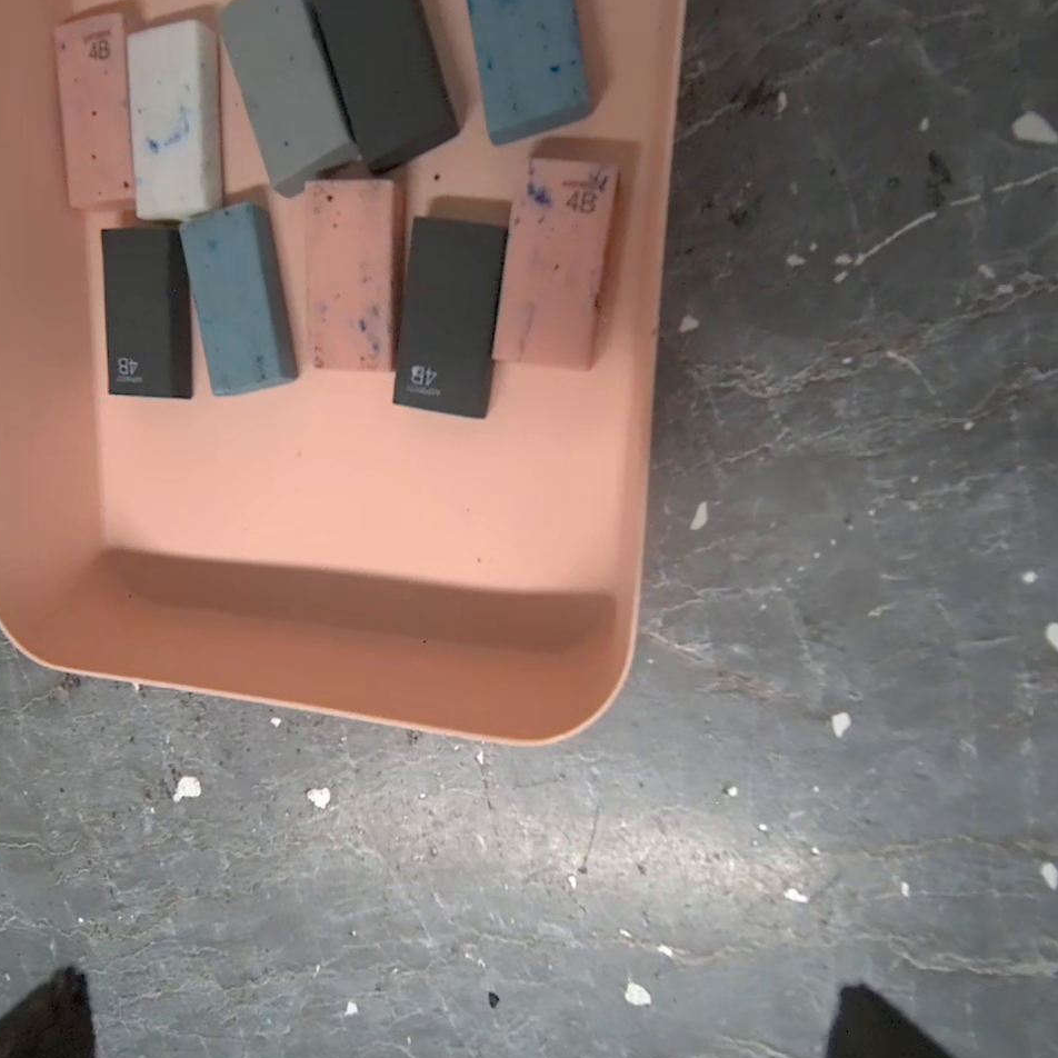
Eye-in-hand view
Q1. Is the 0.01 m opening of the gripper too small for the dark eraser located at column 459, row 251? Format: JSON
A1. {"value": true}

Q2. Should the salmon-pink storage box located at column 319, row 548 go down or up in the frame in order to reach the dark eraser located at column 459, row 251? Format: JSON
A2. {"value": "up"}

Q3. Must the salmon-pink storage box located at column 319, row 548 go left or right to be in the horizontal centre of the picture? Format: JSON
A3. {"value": "right"}

